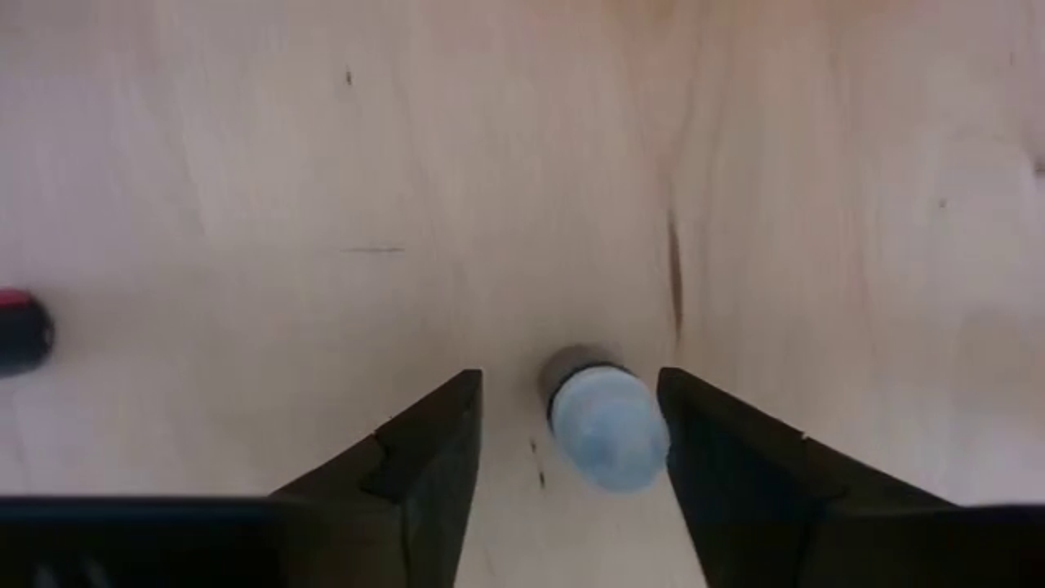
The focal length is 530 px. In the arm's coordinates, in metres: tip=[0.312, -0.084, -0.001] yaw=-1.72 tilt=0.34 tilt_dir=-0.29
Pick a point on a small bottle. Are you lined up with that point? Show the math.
Small bottle: at (606, 425)
Spot straight below the gripper: (576, 392)
Error right in the image ≈ 0.001 m
Error up in the image ≈ -0.001 m
Image right, in the arm's axes = (cos(yaw), sin(yaw)) = (cos(-1.72), sin(-1.72)) = (-0.149, -0.989)
Image up, in the arm's axes = (-sin(yaw), cos(yaw)) = (0.989, -0.149)
Move = error right × image right + error up × image up = 0.001 × (-0.149, -0.989) + (-0.001) × (0.989, -0.149) = (-0.001, -0.001) m
Target = tip + move = (0.312, -0.084) + (-0.001, -0.001) = (0.311, -0.085) m
Length of the move = √((-0.001)² + (-0.001)²) = 0.001 m
Lined up (within 0.02 m)? 0.001 < 0.02, so yes
